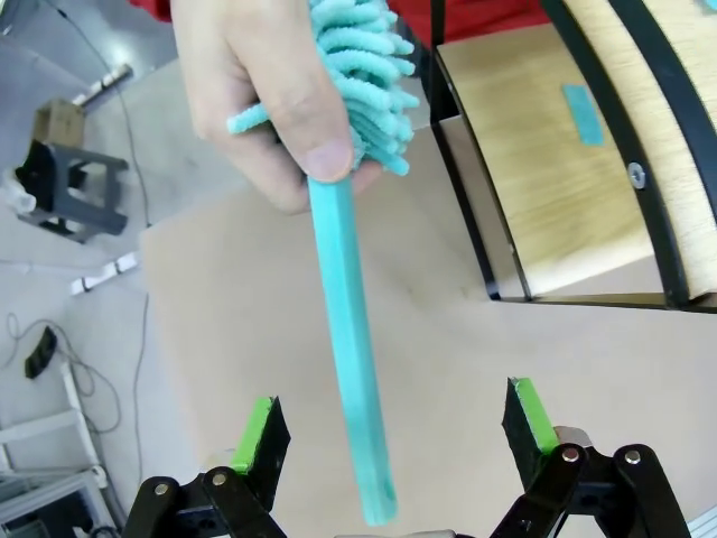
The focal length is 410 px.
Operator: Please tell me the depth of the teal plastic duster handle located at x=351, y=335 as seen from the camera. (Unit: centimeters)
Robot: about 13.8 cm
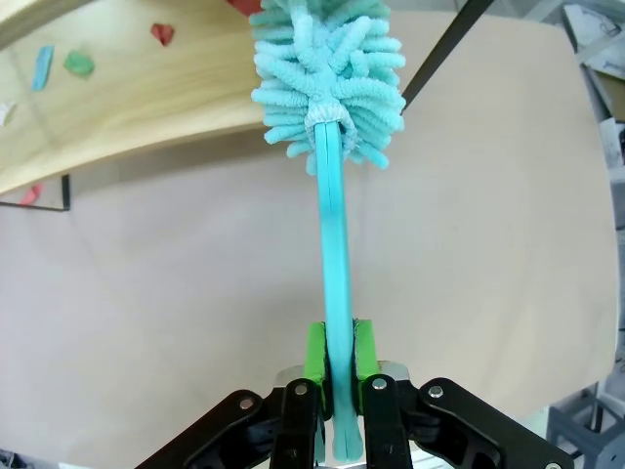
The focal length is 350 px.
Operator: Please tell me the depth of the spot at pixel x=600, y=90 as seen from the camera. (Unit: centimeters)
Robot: about 130.9 cm
